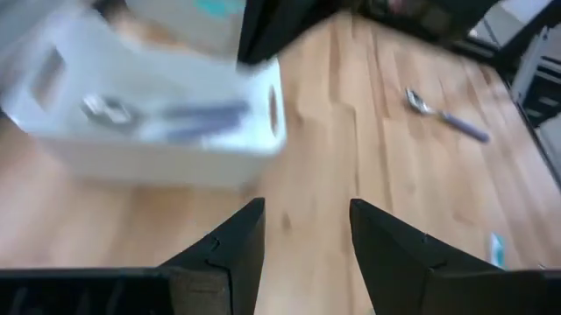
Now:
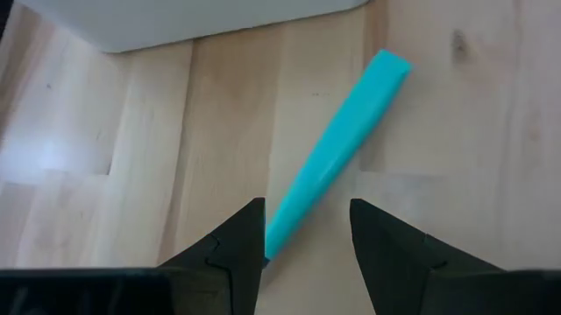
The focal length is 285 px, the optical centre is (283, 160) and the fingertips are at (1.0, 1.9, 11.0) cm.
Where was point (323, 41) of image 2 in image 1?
[215, 201]
